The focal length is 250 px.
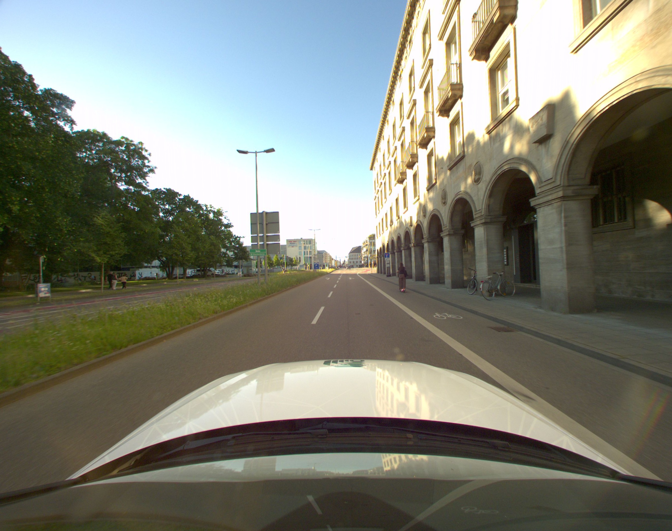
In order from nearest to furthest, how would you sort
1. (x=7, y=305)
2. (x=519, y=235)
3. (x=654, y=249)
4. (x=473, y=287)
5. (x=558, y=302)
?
(x=558, y=302)
(x=654, y=249)
(x=473, y=287)
(x=519, y=235)
(x=7, y=305)

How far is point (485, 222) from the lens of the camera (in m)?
10.2

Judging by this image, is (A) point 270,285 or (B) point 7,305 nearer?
(A) point 270,285

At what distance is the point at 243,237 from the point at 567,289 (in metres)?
54.3

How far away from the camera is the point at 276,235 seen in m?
17.2

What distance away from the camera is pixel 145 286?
29.5 meters

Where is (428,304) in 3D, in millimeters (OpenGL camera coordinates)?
(3506, -1569, -9981)

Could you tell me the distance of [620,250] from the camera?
8.45 m

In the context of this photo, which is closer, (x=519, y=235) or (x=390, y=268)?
(x=519, y=235)

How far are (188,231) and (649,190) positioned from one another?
4864 centimetres

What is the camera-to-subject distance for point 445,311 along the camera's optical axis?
823cm

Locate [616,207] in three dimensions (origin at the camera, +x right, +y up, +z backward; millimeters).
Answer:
(9212, 1867, -8404)

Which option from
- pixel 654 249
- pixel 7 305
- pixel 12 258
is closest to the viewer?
pixel 654 249

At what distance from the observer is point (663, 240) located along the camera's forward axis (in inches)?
286

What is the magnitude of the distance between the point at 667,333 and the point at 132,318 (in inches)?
455

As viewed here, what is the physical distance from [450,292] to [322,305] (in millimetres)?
6378

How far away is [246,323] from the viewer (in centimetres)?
676

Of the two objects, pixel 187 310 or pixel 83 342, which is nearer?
pixel 83 342

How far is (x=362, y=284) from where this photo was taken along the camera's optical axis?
21061 millimetres

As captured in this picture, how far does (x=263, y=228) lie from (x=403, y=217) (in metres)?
13.8

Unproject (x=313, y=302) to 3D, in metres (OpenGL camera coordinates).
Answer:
(-1.17, -1.63, -10.67)

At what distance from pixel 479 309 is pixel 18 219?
110ft

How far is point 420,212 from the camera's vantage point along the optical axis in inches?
741
